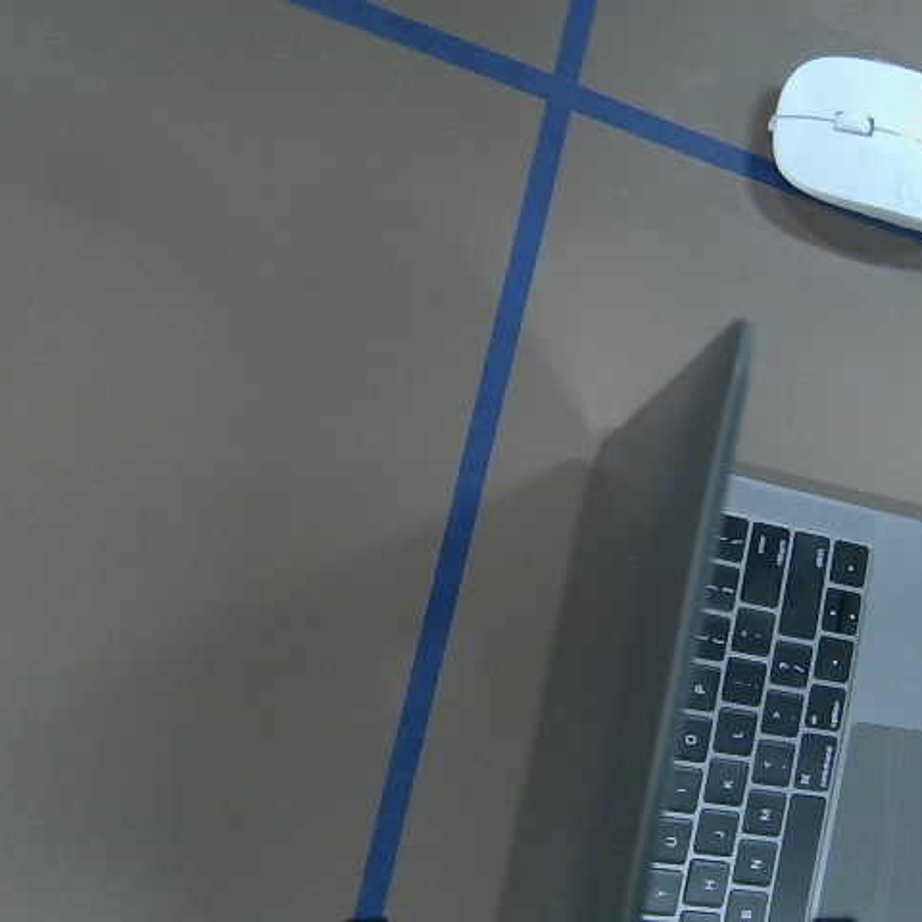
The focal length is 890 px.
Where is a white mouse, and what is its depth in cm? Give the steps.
Pixel: (878, 139)
Opposite edges: (873, 216), (919, 73)
Size in the image = √((919 − 873)² + (216 − 73)²) = 150 px
Physical size ≈ 5.9 cm
Distance = focal length × physical size ÷ size in the image = 890 × 5.9 ÷ 150 = 35.0 cm
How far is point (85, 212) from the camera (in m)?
0.28
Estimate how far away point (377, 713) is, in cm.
30.3
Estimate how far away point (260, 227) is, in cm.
29.4
